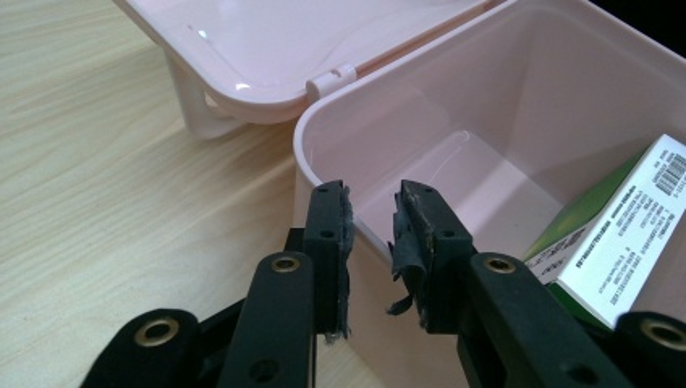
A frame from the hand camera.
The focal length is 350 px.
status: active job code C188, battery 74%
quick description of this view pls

A black two-finger gripper is over the edge of an open pale pink plastic bin with a green and white box inside, on a light wood-grain surface.

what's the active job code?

The active job code is C188.

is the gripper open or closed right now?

The gripper is open, with a gap between its two fingers.

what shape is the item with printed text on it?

Rectangular box

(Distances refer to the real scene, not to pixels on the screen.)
How far apart, point to point, are the point at (288, 80) and the point at (211, 59)?

3.8 centimetres.

